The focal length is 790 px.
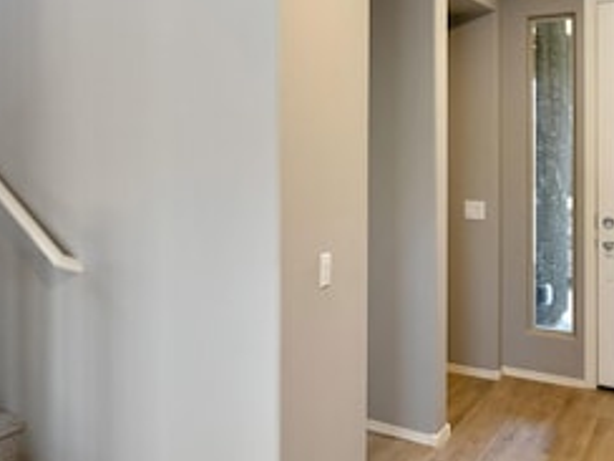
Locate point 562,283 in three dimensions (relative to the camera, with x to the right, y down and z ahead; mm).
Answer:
(1479, 299, 5382)

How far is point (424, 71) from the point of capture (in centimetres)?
408

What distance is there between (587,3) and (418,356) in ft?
7.85

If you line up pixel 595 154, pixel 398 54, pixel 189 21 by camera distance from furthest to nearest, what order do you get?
pixel 595 154
pixel 398 54
pixel 189 21

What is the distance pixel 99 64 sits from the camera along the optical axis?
2.82 meters

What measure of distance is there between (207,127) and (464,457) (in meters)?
2.29

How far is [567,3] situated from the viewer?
5.13 metres

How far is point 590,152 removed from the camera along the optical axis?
205 inches

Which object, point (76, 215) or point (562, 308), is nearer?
point (76, 215)

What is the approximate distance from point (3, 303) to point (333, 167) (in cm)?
144

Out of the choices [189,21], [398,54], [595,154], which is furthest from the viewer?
[595,154]

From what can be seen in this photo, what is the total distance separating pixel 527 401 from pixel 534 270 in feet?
2.68

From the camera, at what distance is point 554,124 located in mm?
5284

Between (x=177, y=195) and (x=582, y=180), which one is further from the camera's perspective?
(x=582, y=180)

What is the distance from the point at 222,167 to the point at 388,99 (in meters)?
1.75

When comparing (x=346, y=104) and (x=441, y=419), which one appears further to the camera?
(x=441, y=419)

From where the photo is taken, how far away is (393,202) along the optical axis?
4234 mm

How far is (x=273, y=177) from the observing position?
2.56 metres

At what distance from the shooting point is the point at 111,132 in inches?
111

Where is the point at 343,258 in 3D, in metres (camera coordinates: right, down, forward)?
(0.11, 0.10, 3.08)

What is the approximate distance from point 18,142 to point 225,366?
1231 millimetres

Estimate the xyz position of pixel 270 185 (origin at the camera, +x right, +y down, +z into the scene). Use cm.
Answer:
(-13, -15, 256)

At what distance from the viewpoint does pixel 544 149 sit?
5.31 meters
